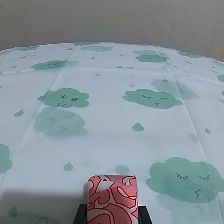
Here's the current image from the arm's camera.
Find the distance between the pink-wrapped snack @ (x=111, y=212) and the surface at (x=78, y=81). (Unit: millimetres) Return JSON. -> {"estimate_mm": 205}
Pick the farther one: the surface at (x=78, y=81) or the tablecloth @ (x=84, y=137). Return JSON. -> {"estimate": "surface at (x=78, y=81)"}
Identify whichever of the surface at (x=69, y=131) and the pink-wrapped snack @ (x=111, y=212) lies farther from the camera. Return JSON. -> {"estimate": "surface at (x=69, y=131)"}
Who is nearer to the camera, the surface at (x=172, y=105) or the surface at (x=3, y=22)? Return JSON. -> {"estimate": "surface at (x=172, y=105)"}
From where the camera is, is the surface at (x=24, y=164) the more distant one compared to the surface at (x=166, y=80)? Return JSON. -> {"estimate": false}
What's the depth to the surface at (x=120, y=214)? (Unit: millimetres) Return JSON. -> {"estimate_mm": 94}
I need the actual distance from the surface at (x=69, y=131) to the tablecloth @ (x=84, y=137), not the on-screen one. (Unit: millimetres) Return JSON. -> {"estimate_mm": 17}
